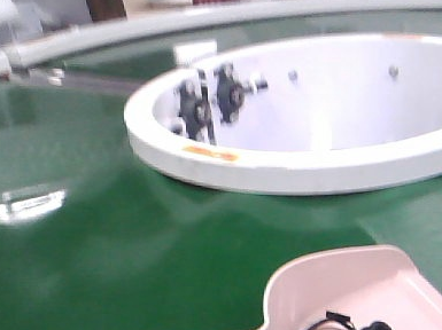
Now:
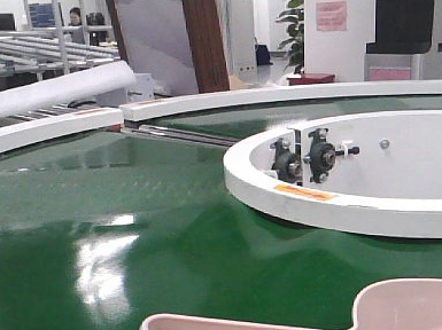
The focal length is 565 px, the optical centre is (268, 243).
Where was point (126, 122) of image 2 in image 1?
[14, 68]
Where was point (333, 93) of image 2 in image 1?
[238, 17]
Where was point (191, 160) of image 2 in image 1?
[90, 113]
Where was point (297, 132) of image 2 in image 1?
[201, 73]
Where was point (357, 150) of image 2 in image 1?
[265, 85]
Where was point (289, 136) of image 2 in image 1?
[193, 79]
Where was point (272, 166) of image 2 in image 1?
[178, 113]
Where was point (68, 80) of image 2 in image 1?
out of view
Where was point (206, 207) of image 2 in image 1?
[111, 173]
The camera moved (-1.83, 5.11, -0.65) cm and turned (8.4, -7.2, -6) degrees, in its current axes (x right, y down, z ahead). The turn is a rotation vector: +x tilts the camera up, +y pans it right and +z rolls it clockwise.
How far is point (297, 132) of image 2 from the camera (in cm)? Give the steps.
Match in image 1: (201, 73)
Lens distortion: small
Corrected for the turn = (201, 73) rotated by (-8.4, 7.2, 6) degrees = (287, 159)
Disparity in y = 159 − 132 = 27 px
Pixels from centre = 159 − 243 = -84 px
Depth = (focal length × move down − pixels from centre × move ahead) ÷ disparity = (565 × 5.11 − (-84) × (-0.65)) ÷ 27 = (2887.15 − 54.6) ÷ 27 = 2832.55 ÷ 27 = 104.9 cm
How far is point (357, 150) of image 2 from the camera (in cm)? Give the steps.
Match in image 1: (265, 85)
Lens distortion: small
Corrected for the turn = (265, 85) rotated by (-8.4, 7.2, 6) degrees = (347, 175)
Disparity in y = 175 − 150 = 25 px
Pixels from centre = 175 − 243 = -68 px
Depth = (focal length × move down − pixels from centre × move ahead) ÷ disparity = (565 × 5.11 − (-68) × (-0.65)) ÷ 25 = (2887.15 − 44.2) ÷ 25 = 2842.95 ÷ 25 = 113.7 cm
